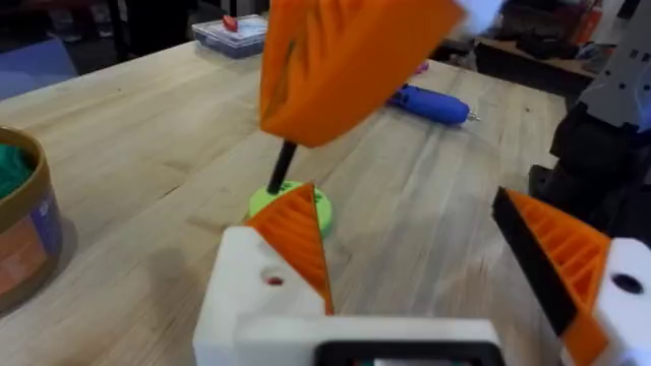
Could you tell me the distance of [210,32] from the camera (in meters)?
0.759

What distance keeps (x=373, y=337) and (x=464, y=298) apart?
0.265m

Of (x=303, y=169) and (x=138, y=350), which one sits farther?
(x=303, y=169)

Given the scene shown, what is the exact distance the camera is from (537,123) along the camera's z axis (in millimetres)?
700

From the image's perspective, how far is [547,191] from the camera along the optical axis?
0.444 m

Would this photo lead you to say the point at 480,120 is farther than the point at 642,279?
Yes

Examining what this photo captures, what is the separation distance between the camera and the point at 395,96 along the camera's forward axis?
0.653m

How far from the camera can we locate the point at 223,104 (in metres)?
0.592

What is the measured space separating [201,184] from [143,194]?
0.062 m

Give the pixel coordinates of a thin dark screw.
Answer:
(282,166)

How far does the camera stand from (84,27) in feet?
10.172

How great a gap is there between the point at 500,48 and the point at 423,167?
4.700 ft

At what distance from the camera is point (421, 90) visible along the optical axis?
0.638 m

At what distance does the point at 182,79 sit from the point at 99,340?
0.480m

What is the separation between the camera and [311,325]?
4.95 inches

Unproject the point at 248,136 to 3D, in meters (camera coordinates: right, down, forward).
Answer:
(-0.105, -0.071, 0.525)

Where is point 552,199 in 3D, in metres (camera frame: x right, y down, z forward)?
(0.272, 0.015, 0.438)

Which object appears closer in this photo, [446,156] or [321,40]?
[321,40]
